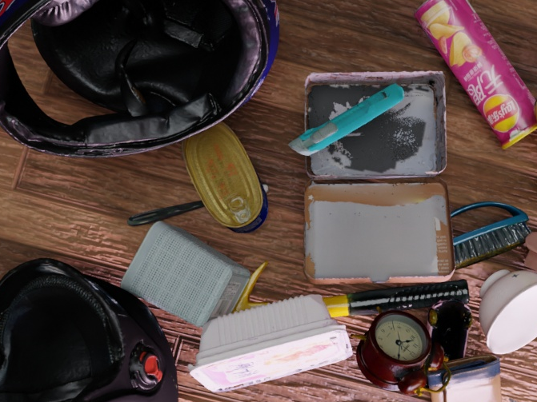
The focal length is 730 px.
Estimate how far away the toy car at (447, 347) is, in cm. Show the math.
Edges: (448, 299), (446, 383)
True size parallel to the image plane: about 10.4 cm
Size in pixels = sqrt((448 - 446)^2 + (383 - 299)^2) = 84 px
Distance from the camera = focal length * true size / size in pixels = 730 * 10.4 / 84 = 90.4 cm
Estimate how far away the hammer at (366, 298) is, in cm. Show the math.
Edges: (245, 286), (468, 301)
True size parallel to the image plane: about 28.0 cm
Size in pixels = sqrt((468 - 245)^2 + (301 - 286)^2) = 224 px
Distance from the camera = focal length * true size / size in pixels = 730 * 28.0 / 224 = 91.2 cm
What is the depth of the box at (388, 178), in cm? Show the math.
Edges: (379, 72), (379, 283)
True size parallel to the image plane: about 25.9 cm
Size in pixels = 283 - 72 = 211 px
Distance from the camera = focal length * true size / size in pixels = 730 * 25.9 / 211 = 89.6 cm
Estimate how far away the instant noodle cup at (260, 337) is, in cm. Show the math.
Edges: (189, 368), (345, 327)
True size parallel to the image plane: about 18.5 cm
Size in pixels = sqrt((345 - 189)^2 + (368 - 327)^2) = 161 px
Distance from the camera = focal length * true size / size in pixels = 730 * 18.5 / 161 = 83.9 cm
